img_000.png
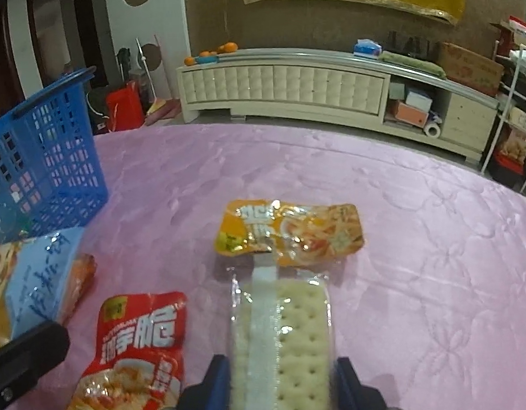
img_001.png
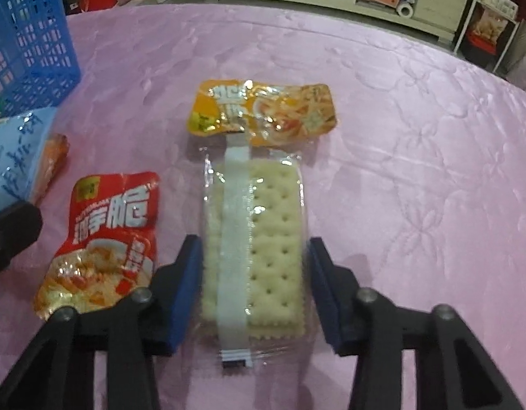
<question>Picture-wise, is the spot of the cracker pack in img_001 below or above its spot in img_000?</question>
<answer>Above.</answer>
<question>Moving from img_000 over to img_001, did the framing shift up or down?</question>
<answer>Down.</answer>
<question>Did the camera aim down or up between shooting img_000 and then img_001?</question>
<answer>Down.</answer>
